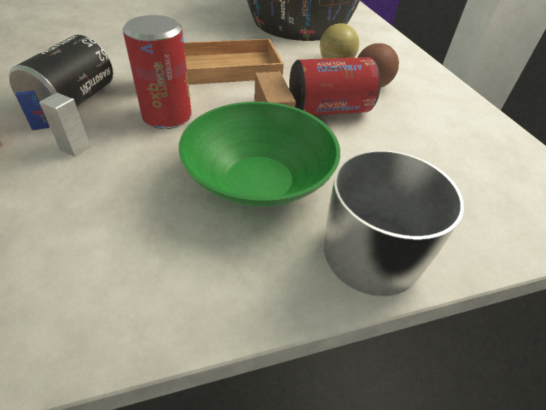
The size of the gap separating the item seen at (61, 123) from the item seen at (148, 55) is 8 centimeters.
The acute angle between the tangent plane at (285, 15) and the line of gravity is 16 deg.
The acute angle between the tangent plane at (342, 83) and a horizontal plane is 55 deg.
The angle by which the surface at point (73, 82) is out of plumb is 16 deg.
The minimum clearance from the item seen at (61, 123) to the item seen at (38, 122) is 5 centimeters.
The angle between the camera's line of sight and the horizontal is 46 deg.
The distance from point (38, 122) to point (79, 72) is 8 centimeters.
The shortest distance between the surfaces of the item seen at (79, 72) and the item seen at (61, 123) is 3 centimeters.
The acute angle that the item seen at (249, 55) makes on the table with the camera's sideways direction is 14 deg.
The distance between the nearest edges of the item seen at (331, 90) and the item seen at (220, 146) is 4 centimeters.
